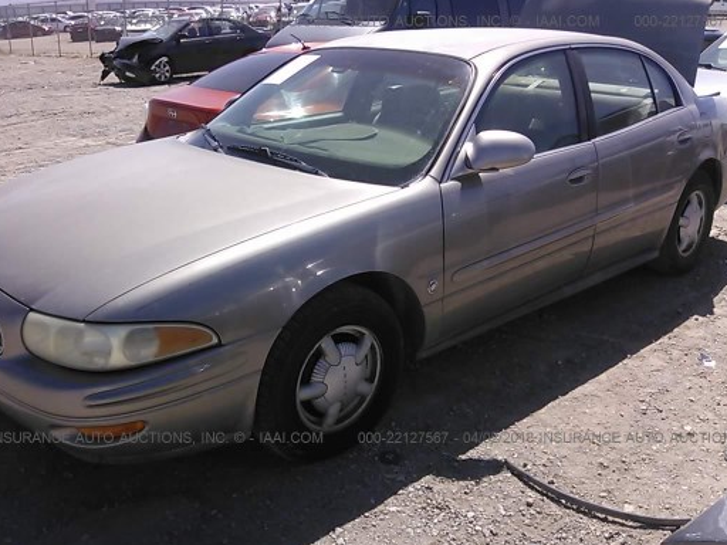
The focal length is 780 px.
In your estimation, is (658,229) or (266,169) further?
(658,229)

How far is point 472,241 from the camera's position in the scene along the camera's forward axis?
3404mm

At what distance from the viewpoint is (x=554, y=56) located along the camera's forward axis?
4.02 meters

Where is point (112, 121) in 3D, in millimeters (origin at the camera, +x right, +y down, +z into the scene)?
(-3693, -2228, 11341)

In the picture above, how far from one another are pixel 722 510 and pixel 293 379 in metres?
1.45

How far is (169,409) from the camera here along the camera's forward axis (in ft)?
8.35

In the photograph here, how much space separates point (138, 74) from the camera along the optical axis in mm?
16391

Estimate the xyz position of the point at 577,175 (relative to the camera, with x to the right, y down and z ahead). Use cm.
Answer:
(107, -49, 390)

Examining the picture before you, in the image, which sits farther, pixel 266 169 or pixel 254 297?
pixel 266 169

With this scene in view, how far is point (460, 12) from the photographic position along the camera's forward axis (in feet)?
38.0

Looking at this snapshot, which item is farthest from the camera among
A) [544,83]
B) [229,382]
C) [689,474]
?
[544,83]

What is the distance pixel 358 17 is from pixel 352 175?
27.4 ft

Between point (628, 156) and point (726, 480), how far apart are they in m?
1.84

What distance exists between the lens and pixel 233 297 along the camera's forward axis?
2.62 meters

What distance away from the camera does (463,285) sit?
11.2ft

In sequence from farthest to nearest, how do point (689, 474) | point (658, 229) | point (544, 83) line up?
point (658, 229)
point (544, 83)
point (689, 474)

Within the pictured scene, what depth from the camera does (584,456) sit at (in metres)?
3.27

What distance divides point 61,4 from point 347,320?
34519 millimetres

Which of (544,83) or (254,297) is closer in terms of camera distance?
(254,297)

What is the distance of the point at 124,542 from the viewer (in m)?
2.67

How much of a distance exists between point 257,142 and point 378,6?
7.81m

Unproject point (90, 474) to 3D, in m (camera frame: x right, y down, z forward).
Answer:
(-1.07, 0.79, 3.02)

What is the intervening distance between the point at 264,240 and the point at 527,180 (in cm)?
144
